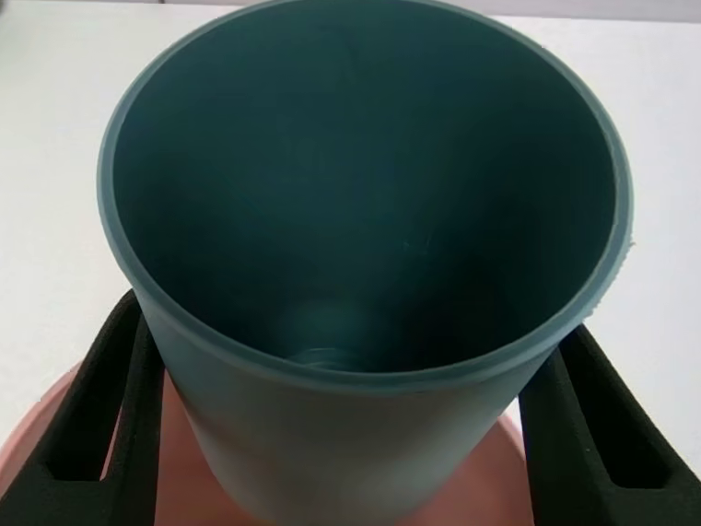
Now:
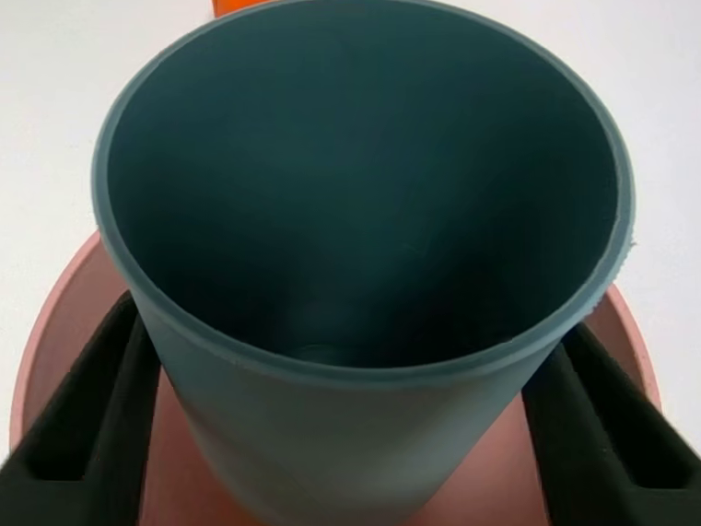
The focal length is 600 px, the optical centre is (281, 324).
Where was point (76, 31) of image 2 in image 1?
[53, 140]
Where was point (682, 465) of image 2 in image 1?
on the gripper
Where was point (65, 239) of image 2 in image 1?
[38, 351]
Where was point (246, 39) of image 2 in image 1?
on the gripper
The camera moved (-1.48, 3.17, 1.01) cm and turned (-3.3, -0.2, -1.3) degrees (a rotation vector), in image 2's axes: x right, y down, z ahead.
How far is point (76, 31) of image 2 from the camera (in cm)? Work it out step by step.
Match in image 1: (53, 140)
Lens distortion: small
Without the rotation = (53, 140) rotated by (3.3, 0.2, 1.3) degrees = (56, 96)
Shift in y = 96 - 31 = 65 px
Pixels from centre = 96 - 324 = -228 px
Depth = (focal length * move down - pixels from centre * move ahead) / shift = (600 * 3.17 - (-228) * 1.01) / 65 = (1902 - (-230.28)) / 65 = 2132.28 / 65 = 32.8 cm
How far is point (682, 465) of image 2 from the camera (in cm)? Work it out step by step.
Match in image 1: it moves with the camera, so can't triangulate
Depth by eye ~ 7.9 cm
